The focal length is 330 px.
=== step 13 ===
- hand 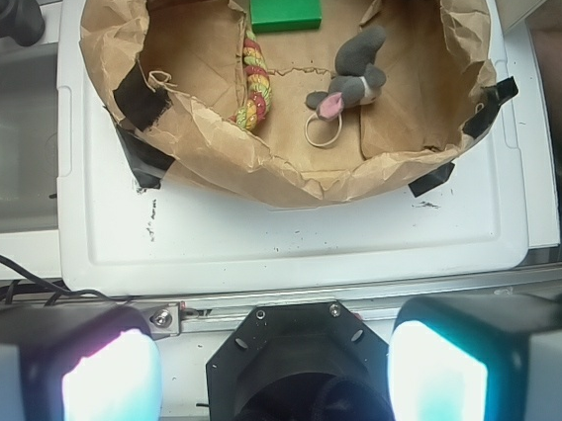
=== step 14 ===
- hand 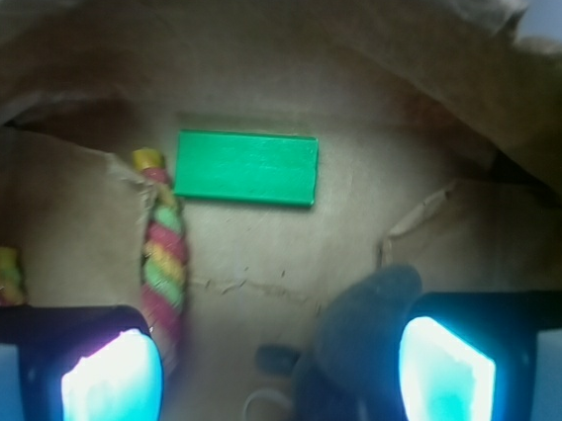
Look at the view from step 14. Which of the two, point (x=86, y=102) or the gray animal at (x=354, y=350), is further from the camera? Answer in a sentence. Comparing how far point (x=86, y=102) and the gray animal at (x=354, y=350) are from the camera, the farther is point (x=86, y=102).
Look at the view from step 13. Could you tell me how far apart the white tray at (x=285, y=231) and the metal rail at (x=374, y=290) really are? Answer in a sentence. The distance from the white tray at (x=285, y=231) to the metal rail at (x=374, y=290) is 0.091 m.
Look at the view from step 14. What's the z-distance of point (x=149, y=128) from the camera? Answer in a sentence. The distance between the camera and point (x=149, y=128) comes out to 0.150 m.
